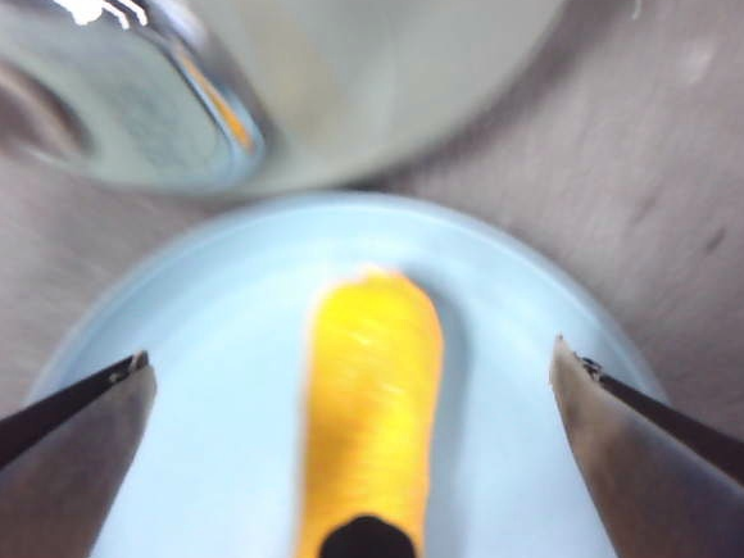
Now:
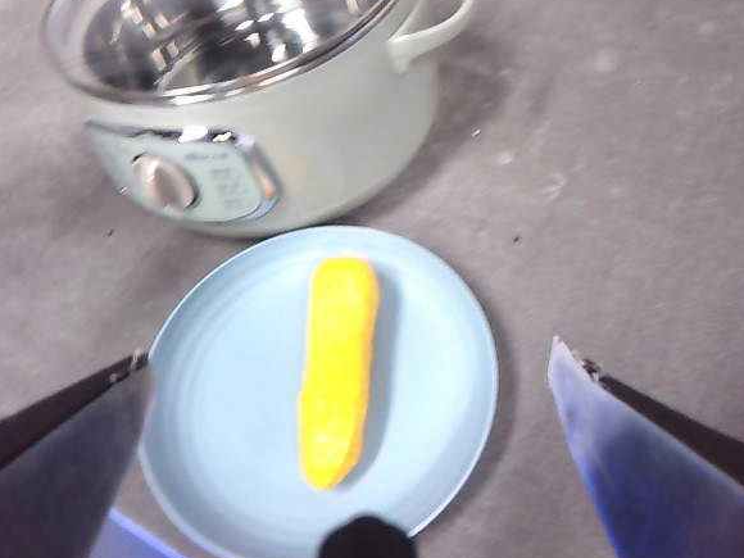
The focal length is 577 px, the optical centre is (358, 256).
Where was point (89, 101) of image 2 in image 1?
out of view
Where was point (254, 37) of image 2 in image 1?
out of view
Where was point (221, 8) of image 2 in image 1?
out of view
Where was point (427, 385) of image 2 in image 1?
[536, 550]
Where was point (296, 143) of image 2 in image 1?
[304, 34]
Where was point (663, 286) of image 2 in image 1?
out of view
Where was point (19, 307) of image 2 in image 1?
out of view
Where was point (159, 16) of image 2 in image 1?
out of view
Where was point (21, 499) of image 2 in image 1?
on the gripper
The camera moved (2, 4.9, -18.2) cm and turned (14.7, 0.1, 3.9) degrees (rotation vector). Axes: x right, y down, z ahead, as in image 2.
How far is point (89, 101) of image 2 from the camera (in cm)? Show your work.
In image 1: out of view, so can't triangulate
Depth: about 33.0 cm
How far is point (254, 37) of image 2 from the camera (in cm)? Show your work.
In image 1: out of view, so can't triangulate
Depth: about 47.3 cm
